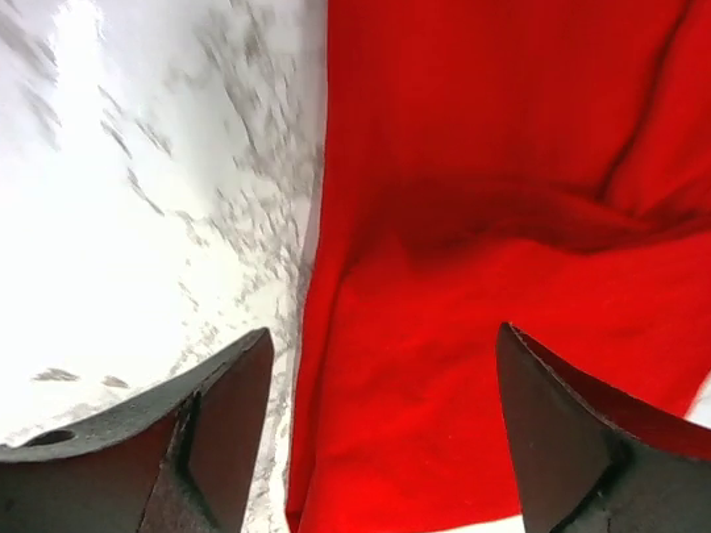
1. From this vantage point, how far off is the point at (302, 309)?
20.5 centimeters
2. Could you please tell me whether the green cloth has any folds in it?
The cloth is actually red rather than green, and it does have folds.
3. Compute the depth of the point at (633, 252) in camera coordinates.
22.0 centimeters
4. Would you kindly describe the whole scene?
A bright red cloth with some folds and creases covers much of the view. It lies on a white surface with grey marble-like veining, which is most visible on the left. Two dark gripper fingers reach in from the bottom corners.
5. Between the point at (652, 211) and the point at (697, 8), what's closest to the camera?
the point at (697, 8)
6. Which is closer to where the photo was taken from, the cloth seen at (487, 219) or the point at (474, 103)?
the point at (474, 103)
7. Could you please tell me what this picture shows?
It shows a red cloth lying on a white and grey marble-patterned surface, with two dark gripper fingers at the bottom of the view.
